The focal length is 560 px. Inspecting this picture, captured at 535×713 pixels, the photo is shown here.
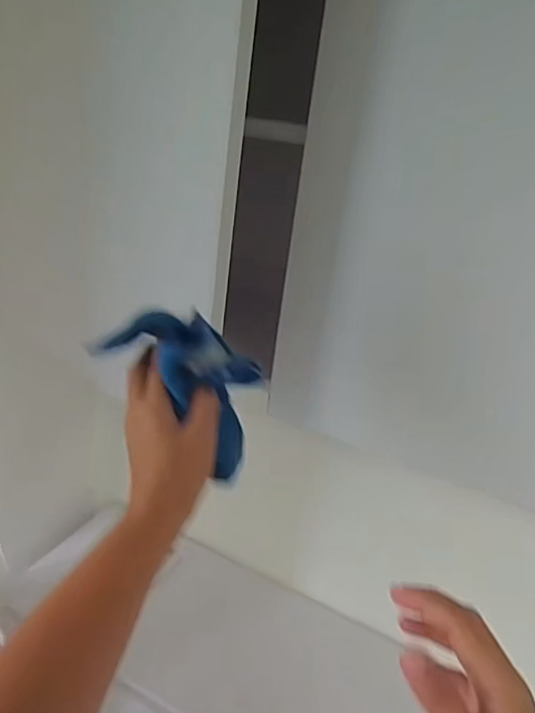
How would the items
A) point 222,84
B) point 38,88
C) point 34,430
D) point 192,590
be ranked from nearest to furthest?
point 38,88 → point 222,84 → point 34,430 → point 192,590

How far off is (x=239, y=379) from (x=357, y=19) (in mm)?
387

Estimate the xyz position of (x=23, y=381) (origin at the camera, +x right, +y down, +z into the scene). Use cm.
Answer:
(-42.2, 4.3, 96.3)

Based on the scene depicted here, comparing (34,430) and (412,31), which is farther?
(34,430)

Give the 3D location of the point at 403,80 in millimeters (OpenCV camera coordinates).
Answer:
(161, -325, 656)

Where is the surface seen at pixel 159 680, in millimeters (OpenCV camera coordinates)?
(-269, 807, 1388)

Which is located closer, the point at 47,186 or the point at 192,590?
the point at 47,186

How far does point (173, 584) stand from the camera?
146.3 centimetres

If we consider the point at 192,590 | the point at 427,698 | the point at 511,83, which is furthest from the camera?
the point at 192,590

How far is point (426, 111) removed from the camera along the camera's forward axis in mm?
660

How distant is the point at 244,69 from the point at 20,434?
2.591 feet

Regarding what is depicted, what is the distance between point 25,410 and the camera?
98.6 centimetres

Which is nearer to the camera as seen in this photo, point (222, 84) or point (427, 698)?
point (427, 698)

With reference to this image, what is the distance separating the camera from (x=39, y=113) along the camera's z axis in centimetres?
82.7

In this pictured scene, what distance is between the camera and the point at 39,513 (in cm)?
105.9

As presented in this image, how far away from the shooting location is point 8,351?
0.92 metres

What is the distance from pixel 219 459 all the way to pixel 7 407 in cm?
68.3

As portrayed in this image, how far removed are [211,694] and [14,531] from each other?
727mm

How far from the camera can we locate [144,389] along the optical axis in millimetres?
425

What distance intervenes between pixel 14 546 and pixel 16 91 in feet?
2.59

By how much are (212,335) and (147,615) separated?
123.7 cm

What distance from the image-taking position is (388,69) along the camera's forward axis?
0.65 m

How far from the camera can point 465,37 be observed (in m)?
0.62
